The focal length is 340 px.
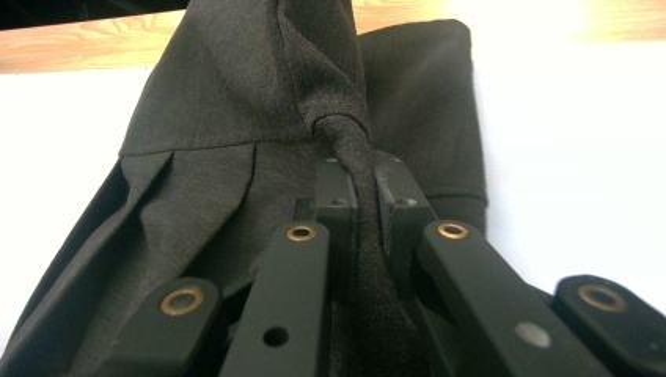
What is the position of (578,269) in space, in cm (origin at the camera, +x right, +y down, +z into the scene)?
(10.8, 3.5, 14.8)

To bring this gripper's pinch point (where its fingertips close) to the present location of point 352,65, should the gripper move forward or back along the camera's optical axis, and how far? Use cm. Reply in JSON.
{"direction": "forward", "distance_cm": 3.4}

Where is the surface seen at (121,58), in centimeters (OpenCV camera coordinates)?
(-22.8, -14.2, 36.8)

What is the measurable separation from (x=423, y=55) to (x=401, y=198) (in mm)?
142

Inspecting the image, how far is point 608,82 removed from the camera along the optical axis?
176 millimetres

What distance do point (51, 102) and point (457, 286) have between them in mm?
428

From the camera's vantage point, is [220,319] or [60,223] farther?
[60,223]

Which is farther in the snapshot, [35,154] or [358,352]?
[35,154]

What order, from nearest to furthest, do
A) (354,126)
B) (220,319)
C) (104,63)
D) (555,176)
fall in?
1. (220,319)
2. (354,126)
3. (555,176)
4. (104,63)

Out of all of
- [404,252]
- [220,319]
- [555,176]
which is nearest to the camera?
[220,319]

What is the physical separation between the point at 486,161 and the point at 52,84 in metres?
0.42

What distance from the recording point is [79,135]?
30.4 centimetres

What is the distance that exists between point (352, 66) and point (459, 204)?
7.5 cm

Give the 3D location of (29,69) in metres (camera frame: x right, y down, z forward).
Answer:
(-0.375, -0.148, 0.419)

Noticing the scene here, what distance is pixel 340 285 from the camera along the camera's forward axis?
0.288 ft

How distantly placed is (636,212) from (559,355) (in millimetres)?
147

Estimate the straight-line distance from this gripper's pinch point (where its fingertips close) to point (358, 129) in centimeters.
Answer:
3.0

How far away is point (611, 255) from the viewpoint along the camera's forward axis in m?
0.15

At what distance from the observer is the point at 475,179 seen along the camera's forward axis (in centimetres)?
15.2

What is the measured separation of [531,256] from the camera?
15.6 centimetres

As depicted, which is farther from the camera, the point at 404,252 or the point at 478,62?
the point at 478,62

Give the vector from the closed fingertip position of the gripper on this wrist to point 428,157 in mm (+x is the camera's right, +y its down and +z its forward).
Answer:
(38, -24, 55)

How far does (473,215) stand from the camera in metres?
0.14

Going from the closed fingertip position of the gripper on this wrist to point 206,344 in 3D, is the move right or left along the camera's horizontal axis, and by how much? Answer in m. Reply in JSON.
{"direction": "left", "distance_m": 0.029}

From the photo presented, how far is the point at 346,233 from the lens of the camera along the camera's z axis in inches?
3.36

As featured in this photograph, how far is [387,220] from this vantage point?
3.42 inches
